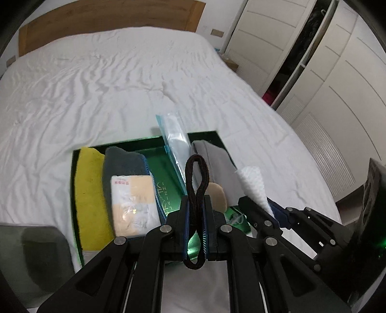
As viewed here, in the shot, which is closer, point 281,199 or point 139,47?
point 281,199

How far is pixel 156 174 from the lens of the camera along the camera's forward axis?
257 mm

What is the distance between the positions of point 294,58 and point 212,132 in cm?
125.0

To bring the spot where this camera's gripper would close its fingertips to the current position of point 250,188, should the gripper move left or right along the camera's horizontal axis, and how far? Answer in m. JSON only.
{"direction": "right", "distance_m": 0.056}

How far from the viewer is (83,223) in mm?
140

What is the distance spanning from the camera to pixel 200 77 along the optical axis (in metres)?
0.50

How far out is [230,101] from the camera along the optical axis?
17.50 inches

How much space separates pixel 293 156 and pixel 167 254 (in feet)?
1.54

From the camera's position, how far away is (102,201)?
0.17 m

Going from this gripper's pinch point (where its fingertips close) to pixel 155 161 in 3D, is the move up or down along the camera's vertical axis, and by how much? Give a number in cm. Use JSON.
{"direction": "up", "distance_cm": 3.8}

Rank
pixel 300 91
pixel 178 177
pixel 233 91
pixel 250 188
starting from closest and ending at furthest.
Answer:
pixel 250 188
pixel 178 177
pixel 233 91
pixel 300 91

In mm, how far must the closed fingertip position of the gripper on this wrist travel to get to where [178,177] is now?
124

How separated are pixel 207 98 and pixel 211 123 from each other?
11.5 cm

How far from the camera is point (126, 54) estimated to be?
506mm

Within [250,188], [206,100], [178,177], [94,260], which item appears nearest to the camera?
[94,260]

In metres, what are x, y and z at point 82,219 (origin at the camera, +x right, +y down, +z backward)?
(-0.143, 0.072, -0.142)

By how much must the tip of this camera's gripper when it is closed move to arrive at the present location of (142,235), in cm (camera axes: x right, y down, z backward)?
(-5.4, 4.2, -0.9)

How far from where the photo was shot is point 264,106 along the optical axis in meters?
0.50

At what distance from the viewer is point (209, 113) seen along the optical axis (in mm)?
378

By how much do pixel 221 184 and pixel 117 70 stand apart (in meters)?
0.53

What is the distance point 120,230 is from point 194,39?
101.5 cm

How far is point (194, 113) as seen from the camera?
362 millimetres

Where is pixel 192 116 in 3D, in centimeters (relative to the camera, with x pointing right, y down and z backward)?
(-0.3, -11.5, -35.2)

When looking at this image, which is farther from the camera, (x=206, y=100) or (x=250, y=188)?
(x=206, y=100)

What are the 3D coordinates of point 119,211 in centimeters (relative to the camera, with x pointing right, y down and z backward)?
(-7.9, 5.1, -14.0)

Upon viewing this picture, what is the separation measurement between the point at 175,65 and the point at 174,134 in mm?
436

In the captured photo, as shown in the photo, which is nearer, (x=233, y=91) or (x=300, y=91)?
(x=233, y=91)
